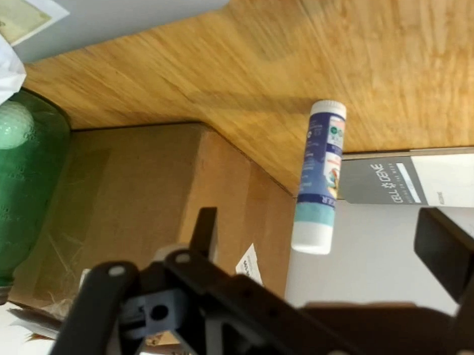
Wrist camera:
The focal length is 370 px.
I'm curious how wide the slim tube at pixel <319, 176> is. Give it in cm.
Approximately 2.2 cm
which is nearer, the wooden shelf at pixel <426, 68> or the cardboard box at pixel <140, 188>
The wooden shelf
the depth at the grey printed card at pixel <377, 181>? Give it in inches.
Approximately 13.1 in
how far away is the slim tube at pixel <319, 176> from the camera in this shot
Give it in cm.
Approximately 21.2 cm
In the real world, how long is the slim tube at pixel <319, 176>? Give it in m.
Approximately 0.093 m
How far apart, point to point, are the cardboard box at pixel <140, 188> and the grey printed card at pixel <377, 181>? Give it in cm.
Approximately 20.6 cm
